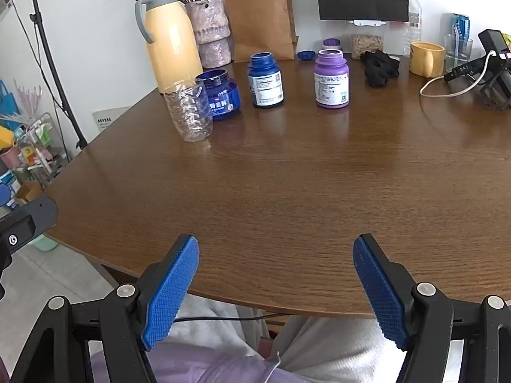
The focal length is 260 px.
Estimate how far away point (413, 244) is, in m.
0.223
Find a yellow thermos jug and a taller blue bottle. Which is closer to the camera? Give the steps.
Yellow thermos jug: at (168, 38), depth ≈ 58.4 cm
Taller blue bottle: at (266, 80), depth ≈ 46.0 cm
Compare the depths: 46.0 < 58.4
Closer: taller blue bottle
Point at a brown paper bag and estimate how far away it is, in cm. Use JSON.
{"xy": [259, 19], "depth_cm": 72.5}
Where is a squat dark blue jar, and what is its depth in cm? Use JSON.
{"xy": [218, 94], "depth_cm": 45.4}
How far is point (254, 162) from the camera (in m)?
0.362
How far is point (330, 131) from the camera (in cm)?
40.4
